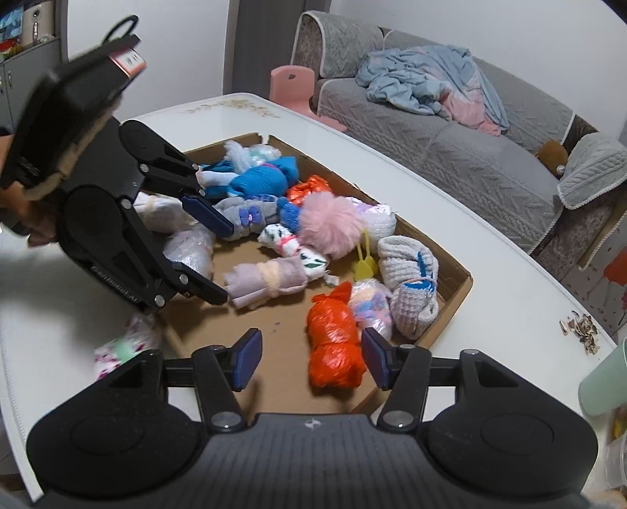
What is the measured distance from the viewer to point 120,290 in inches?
5.66

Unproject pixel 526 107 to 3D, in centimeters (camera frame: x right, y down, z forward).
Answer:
(107.9, -81.2, 98.7)

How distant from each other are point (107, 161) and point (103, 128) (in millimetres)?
26

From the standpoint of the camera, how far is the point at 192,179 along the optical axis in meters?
0.220

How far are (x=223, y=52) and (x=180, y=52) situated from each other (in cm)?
25.6

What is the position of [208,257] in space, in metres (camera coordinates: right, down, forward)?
(-0.082, -0.009, 0.224)

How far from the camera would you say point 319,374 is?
0.179 m

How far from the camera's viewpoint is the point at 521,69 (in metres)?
0.941

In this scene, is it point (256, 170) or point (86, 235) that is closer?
point (86, 235)

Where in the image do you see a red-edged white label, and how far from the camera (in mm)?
(127, 63), 104 mm

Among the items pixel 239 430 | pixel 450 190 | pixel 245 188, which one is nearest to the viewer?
pixel 239 430

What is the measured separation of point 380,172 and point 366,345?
0.362 meters

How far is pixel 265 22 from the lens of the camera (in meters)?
1.505

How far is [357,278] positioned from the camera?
0.857 feet

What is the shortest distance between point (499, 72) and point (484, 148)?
0.659 metres

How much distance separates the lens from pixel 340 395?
19.4 cm

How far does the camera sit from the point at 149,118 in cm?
50.0

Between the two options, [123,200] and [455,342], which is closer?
[123,200]
